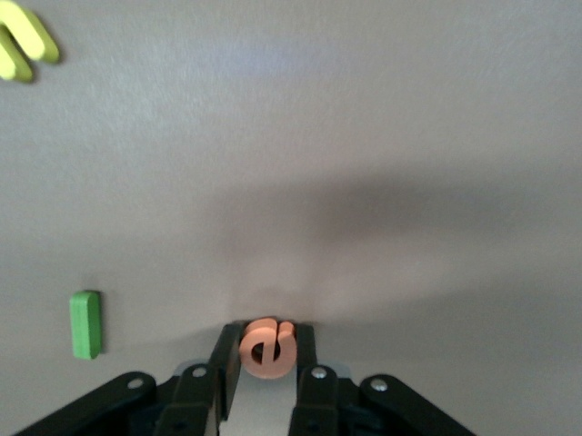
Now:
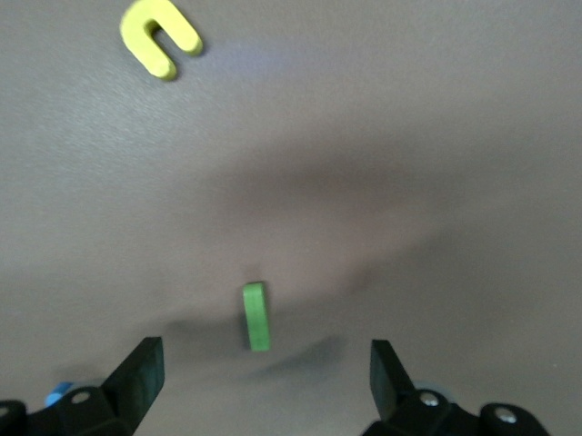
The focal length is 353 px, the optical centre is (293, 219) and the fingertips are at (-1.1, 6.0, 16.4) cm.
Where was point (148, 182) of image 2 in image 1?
out of view
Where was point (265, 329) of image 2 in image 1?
[88, 339]
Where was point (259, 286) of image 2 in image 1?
[87, 297]
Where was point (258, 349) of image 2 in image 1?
[79, 356]
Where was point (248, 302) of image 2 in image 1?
[74, 309]
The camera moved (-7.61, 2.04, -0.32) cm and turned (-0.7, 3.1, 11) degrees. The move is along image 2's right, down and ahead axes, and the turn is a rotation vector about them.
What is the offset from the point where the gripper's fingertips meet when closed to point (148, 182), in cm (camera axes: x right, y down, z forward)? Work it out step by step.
In image 1: out of view, so can't triangulate
Estimated depth ≈ 14.7 cm
Right of the camera = (x − centre x) × depth / focal length = (148 − 293) × 14.7 / 353 = -6.0 cm
Down from the camera = (y − centre y) × depth / focal length = (182 − 219) × 14.7 / 353 = -1.5 cm
Offset = (right, down, depth) − fingertips = (-6.0, -1.5, 14.7) − (-1.1, 6.0, 16.4) = (-4.9, -7.5, -1.7) cm
Between the fingers? no
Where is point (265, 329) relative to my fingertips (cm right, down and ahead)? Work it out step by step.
In image 1: (88, 339)
Lens distortion: small
Without the rotation = (88, 339) rotated by (0.7, -3.1, -11) degrees = (90, 378)
Disparity in x = 90 − 265 = -175 px
Pixels from centre = 90 − 293 = -203 px
Depth = (focal length × move right − pixels from centre × move ahead) / disparity = (353 × (-7.61) − (-203) × (-0.32)) / (-175) = (-2686.33 − 64.96) / (-175) = -2751.29 / (-175) = 15.7 cm
Right of the camera = (x − centre x) × depth / focal length = (265 − 293) × 15.7 / 353 = -1.2 cm
Down from the camera = (y − centre y) × depth / focal length = (329 − 219) × 15.7 / 353 = 4.9 cm
Offset = (right, down, depth) − fingertips = (-1.2, 4.9, 15.7) − (-1.1, 6.0, 16.4) = (-0.1, -1.1, -0.7) cm
Between the fingers? maybe
